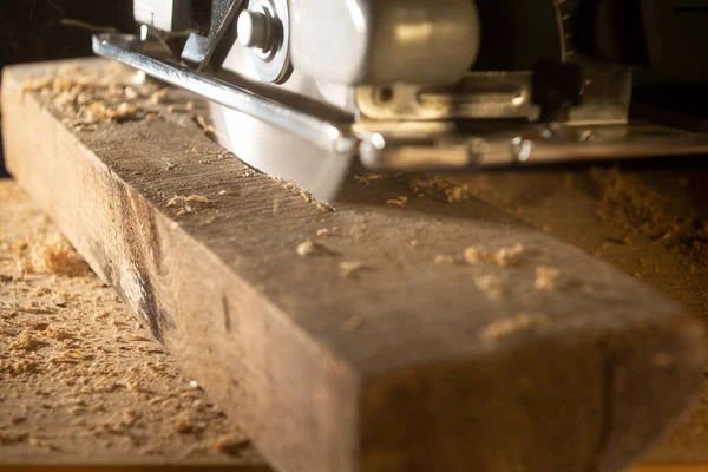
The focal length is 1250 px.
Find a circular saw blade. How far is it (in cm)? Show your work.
Position in the image: (277, 141)
Endpoints: (223, 66), (334, 196)
Size in pixels = sqrt((334 - 223)**2 + (196 - 66)**2) = 171 px
Real size ~ 7.5 cm
Distance = focal length * real size / size in pixels = 1250 * 7.5 / 171 = 54.8 cm
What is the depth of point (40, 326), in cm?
55.5
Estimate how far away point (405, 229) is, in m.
0.487
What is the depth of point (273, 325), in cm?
42.9
